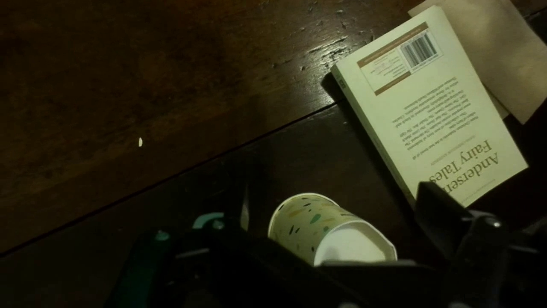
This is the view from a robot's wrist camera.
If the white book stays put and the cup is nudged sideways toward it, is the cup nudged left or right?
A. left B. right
B. right
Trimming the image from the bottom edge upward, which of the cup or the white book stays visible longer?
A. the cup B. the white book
B. the white book
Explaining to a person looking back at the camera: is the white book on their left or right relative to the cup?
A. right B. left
B. left
